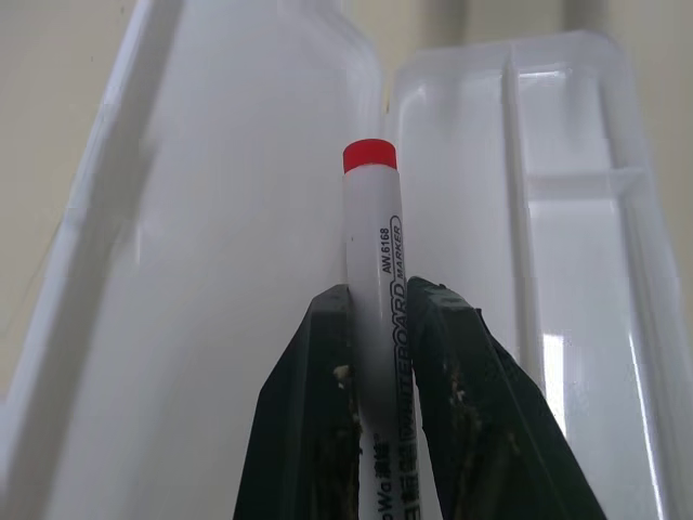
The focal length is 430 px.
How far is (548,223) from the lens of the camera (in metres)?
0.154

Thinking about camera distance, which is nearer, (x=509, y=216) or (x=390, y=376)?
(x=390, y=376)

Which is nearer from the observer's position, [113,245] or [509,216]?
[113,245]

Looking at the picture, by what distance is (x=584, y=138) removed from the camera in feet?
0.533

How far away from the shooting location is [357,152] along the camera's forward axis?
102 mm

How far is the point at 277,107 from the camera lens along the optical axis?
0.465 ft

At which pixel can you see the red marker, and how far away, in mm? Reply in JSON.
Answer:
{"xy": [371, 232], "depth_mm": 95}

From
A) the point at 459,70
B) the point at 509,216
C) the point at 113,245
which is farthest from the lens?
the point at 459,70

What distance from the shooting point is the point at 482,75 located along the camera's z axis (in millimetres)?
184

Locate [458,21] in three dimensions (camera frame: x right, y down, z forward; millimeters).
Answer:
(53, -113, 198)

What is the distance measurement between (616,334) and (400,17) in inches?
6.73

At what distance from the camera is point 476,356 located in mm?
67

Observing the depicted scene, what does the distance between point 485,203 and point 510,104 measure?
4.6cm

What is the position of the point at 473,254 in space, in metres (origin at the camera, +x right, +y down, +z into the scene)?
(0.047, -0.003, 0.158)

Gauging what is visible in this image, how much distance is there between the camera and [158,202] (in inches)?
3.70

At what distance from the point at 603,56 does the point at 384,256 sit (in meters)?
0.149

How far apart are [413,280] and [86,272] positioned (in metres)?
0.067

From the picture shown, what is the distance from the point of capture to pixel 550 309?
14.5 centimetres
